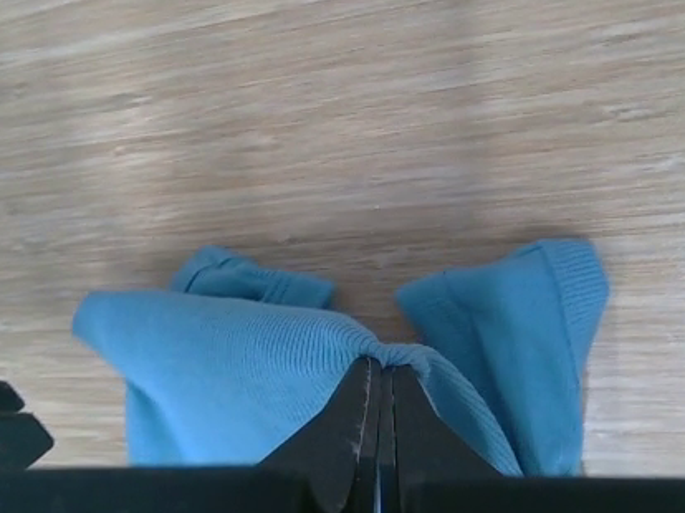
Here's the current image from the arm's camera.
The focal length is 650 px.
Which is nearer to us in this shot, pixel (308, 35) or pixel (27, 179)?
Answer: Pixel (308, 35).
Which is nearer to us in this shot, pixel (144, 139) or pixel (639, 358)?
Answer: Pixel (639, 358).
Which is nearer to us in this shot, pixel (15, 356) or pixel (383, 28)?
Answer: Pixel (383, 28).
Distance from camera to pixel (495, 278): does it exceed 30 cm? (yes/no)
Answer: No.
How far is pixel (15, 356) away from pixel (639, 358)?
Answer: Roughly 26.4 cm.
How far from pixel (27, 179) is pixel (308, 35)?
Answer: Roughly 13.7 cm.
